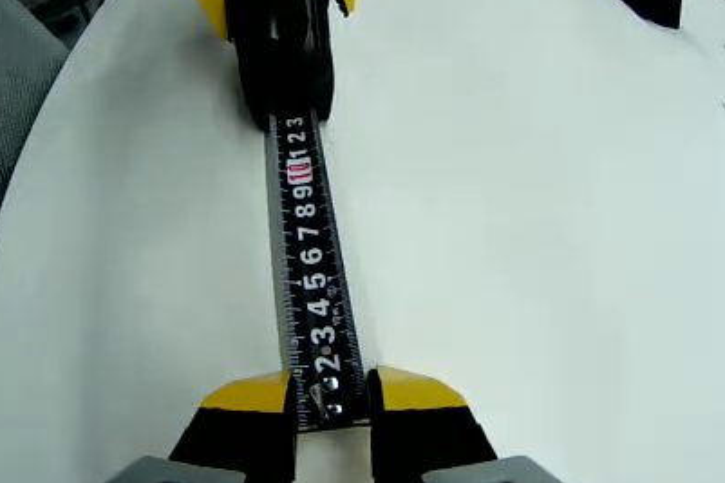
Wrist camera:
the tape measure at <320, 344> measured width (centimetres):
2.5
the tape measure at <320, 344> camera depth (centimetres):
12.4
